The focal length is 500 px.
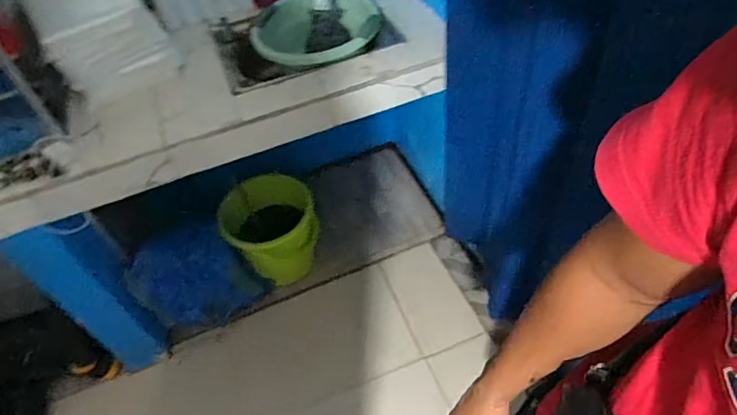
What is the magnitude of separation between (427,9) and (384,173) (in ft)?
2.50

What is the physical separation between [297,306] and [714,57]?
165.4 cm

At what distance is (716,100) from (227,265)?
5.272 feet

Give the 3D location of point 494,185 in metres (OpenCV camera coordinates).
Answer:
(0.340, -0.058, 1.354)

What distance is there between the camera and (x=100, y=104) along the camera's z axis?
125.9 centimetres

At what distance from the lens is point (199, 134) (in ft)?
3.83

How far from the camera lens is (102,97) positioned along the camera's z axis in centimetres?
125.4

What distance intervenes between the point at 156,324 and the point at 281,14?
1038 mm

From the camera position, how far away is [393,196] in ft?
6.56

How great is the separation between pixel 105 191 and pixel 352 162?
1.05m

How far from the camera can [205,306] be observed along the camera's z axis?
1.69m

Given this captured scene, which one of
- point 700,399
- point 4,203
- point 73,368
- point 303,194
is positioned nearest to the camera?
point 700,399

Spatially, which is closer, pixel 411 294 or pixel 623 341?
pixel 623 341

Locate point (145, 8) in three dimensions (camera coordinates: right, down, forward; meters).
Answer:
(-0.572, -0.511, 1.290)

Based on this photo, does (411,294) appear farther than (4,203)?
Yes

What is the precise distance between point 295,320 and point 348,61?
944 millimetres

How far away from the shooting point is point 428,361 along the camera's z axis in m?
1.59

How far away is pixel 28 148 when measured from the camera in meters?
1.13

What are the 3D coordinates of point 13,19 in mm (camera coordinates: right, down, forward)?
(-768, -406, 1085)

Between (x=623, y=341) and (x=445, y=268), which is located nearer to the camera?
(x=623, y=341)

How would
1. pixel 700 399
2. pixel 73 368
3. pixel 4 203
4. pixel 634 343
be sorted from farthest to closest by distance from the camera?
pixel 73 368 > pixel 4 203 > pixel 634 343 > pixel 700 399

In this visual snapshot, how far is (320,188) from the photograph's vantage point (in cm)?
199.1

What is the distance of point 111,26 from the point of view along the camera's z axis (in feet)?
3.90
